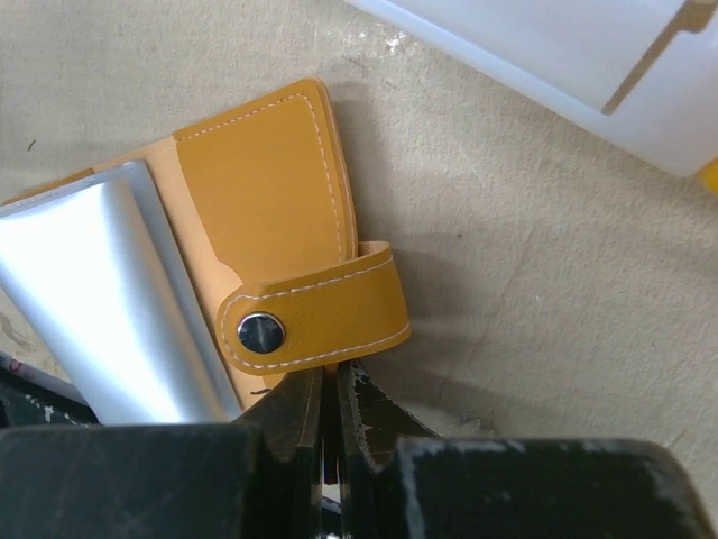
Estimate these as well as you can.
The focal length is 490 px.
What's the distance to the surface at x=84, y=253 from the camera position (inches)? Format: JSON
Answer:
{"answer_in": 5.8}
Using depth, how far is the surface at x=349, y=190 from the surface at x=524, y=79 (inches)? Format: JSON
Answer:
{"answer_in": 2.2}
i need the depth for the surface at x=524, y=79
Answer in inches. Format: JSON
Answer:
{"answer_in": 3.1}
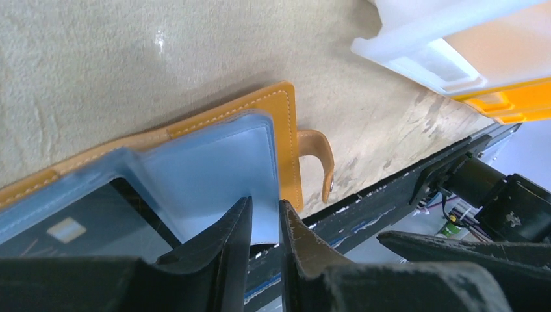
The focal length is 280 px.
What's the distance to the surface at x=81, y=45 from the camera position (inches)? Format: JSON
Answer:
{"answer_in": 3.4}
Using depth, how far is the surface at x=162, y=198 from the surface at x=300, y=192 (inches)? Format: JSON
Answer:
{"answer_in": 3.4}
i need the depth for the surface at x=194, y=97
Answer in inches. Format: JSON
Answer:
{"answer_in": 4.7}
